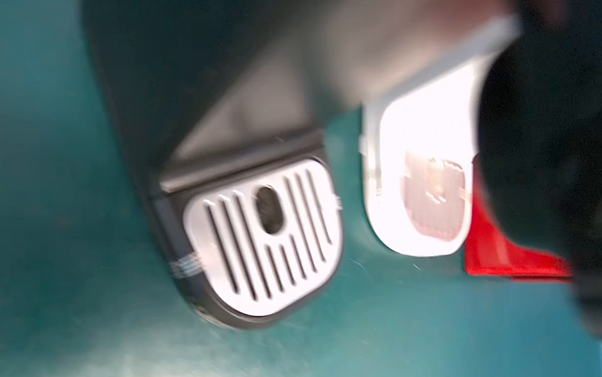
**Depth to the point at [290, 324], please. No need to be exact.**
Roughly 8 in.

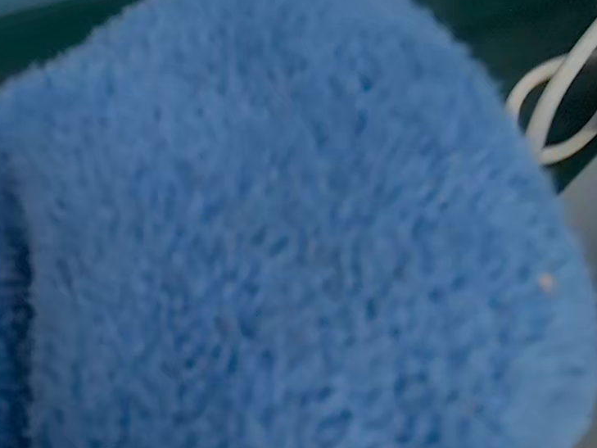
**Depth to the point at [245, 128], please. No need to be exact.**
Roughly 2 in.

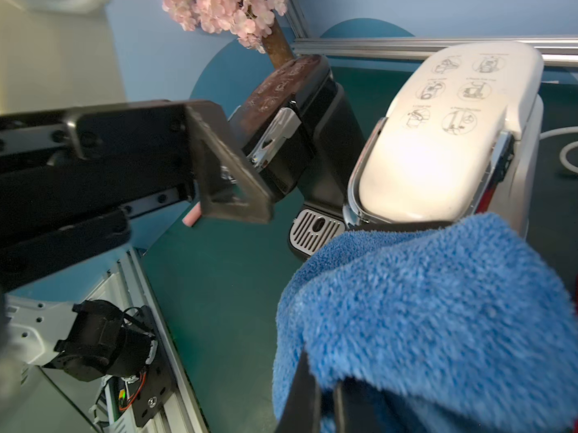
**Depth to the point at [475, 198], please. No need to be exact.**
Roughly 6 in.

